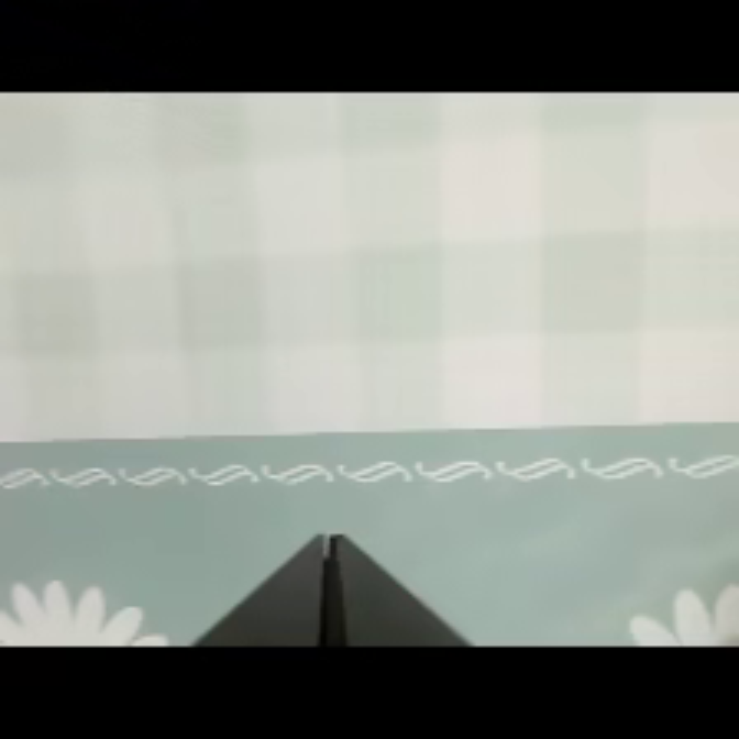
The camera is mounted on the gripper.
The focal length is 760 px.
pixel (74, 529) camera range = 39 cm
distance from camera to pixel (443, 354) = 35 cm
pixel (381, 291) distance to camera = 34 cm
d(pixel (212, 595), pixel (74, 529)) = 8 cm
